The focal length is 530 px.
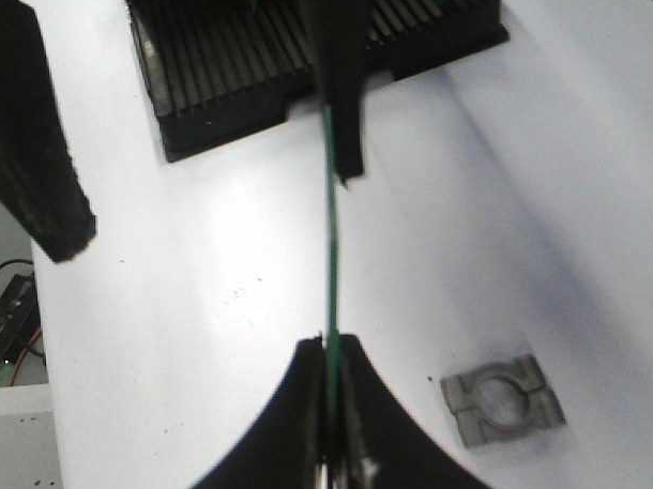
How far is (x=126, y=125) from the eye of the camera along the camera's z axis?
0.402 meters

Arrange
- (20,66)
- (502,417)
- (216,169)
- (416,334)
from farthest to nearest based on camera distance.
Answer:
(216,169) > (416,334) > (502,417) > (20,66)

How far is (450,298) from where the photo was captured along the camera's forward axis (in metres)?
0.316

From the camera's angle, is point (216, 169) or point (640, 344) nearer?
point (640, 344)

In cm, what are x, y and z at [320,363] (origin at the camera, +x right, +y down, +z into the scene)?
(-0.1, 2.2, 10.0)

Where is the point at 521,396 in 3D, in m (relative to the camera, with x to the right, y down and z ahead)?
(0.103, 0.080, 0.284)

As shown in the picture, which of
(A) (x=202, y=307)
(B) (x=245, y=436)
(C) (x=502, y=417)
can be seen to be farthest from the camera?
(A) (x=202, y=307)

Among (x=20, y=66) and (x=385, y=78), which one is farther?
(x=385, y=78)

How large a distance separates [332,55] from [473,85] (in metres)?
0.301

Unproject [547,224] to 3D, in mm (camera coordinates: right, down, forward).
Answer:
(137, -13, 330)

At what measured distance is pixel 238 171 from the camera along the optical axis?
0.373 meters

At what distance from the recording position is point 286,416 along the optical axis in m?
0.082

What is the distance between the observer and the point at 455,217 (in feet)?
1.112

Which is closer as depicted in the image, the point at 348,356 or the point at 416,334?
the point at 348,356

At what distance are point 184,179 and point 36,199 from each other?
0.257m

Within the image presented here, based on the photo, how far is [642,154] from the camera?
34.3 centimetres

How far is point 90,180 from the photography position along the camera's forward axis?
1.256 ft

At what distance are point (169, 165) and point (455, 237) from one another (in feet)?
0.681

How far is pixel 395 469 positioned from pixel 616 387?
0.266 meters

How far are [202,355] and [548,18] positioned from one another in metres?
0.350

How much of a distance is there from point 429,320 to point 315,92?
0.182m

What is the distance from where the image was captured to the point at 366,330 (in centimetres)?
31.4

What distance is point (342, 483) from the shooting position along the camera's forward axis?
0.091 metres
